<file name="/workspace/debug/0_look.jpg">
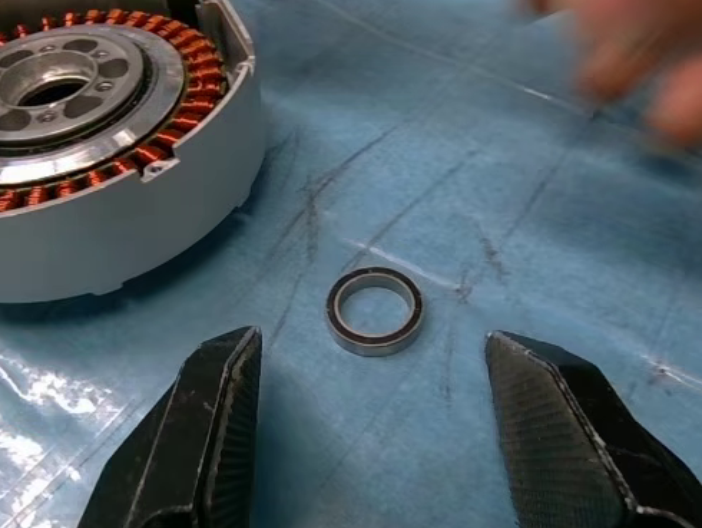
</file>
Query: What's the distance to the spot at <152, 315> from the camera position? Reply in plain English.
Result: That's 11.6 cm.
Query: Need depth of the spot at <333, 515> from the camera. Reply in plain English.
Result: The spot at <333, 515> sits about 9.0 cm away.
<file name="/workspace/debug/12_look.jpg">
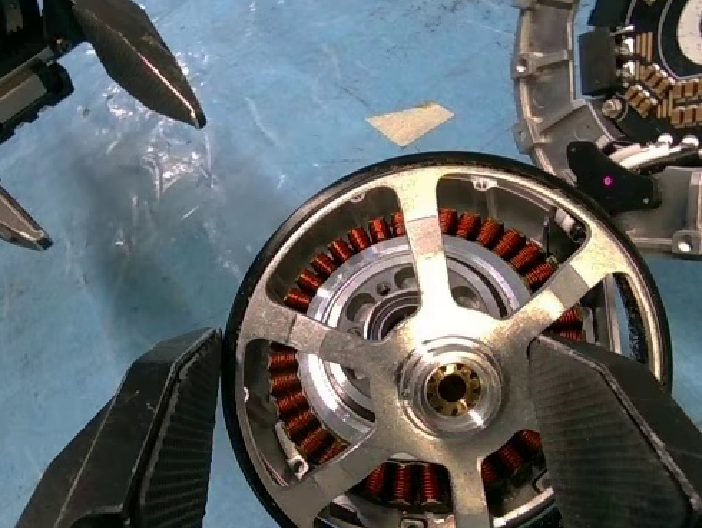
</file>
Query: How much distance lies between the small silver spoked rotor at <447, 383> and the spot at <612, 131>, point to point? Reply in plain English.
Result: Looks like 6.8 cm.
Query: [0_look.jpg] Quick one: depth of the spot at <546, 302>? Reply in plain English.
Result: Around 11.6 cm.
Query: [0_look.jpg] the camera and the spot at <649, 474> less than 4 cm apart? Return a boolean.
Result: false
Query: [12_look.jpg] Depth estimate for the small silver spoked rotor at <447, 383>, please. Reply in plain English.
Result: Maybe 10.0 cm.
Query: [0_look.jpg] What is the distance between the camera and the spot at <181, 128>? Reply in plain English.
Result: Around 11.5 cm.
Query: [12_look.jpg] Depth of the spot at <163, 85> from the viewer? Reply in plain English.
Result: Close to 15.3 cm.
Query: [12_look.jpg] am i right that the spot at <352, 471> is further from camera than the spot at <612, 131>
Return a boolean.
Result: false
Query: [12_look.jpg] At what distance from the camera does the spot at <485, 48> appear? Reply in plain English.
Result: Roughly 24.2 cm.
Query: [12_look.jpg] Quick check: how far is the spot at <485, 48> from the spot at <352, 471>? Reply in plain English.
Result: The distance is about 19.7 cm.
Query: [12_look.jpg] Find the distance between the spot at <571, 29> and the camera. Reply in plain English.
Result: 13.2 cm from the camera.
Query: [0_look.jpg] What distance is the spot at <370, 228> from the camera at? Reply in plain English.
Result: Looks like 13.0 cm.
